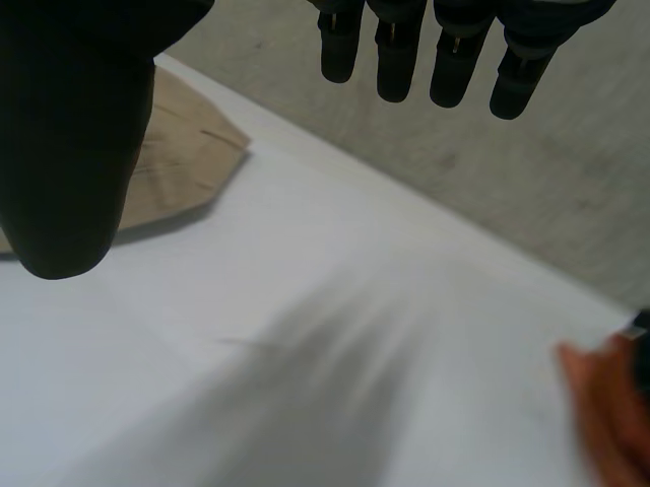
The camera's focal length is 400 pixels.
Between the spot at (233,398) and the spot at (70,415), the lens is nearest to the spot at (70,415).
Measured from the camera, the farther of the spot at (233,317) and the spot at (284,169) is the spot at (284,169).
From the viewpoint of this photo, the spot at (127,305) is 231 mm away.
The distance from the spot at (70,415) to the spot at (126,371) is 30 mm.
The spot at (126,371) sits 196 mm from the camera.
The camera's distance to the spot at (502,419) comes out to 268 mm.
